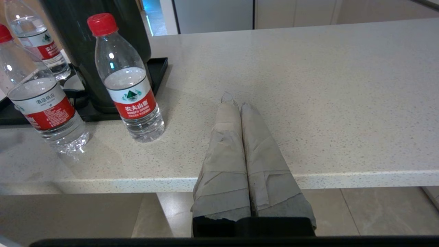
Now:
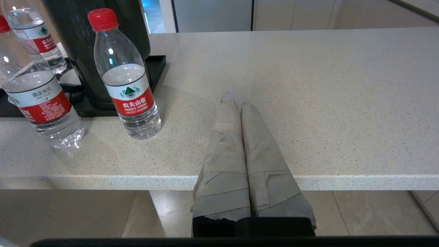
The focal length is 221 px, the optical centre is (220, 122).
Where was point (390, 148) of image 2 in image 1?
[397, 144]
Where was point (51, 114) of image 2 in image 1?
[56, 120]
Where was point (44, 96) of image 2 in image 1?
[47, 103]
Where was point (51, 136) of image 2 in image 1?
[57, 142]
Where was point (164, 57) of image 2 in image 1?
[165, 59]
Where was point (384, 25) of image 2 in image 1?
[389, 18]
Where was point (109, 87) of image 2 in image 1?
[111, 92]
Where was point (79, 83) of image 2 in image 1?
[82, 88]
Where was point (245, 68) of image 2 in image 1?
[247, 67]
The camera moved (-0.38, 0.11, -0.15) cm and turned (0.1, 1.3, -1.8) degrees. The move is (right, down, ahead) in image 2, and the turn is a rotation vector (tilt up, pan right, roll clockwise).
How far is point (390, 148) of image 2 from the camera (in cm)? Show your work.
Match in image 1: (397, 144)
Lens distortion: small
With the camera's turn undone = (397, 144) rotated by (-0.1, -1.3, 1.8) degrees = (388, 149)
Parallax in x = 388 − 390 = -2 px, too small to triangulate
Depth ≈ 35.0 cm
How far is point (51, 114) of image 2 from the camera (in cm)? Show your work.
Match in image 1: (56, 120)
Lens distortion: small
With the camera's turn undone = (56, 120) rotated by (-0.1, -1.3, 1.8) degrees = (48, 115)
Parallax in x = 48 − 51 = -3 px, too small to triangulate
Depth ≈ 34.1 cm
